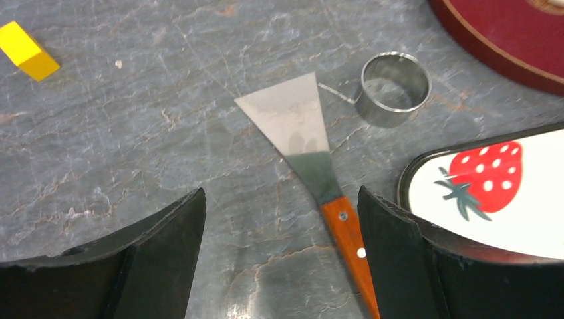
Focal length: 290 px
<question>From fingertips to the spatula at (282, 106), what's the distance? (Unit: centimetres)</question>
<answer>13.9 centimetres</answer>
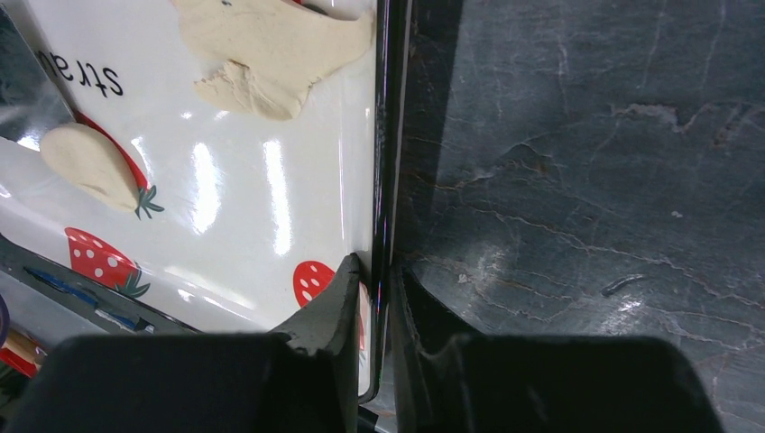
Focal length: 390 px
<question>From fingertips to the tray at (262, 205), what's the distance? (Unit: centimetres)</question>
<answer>5.5 centimetres</answer>
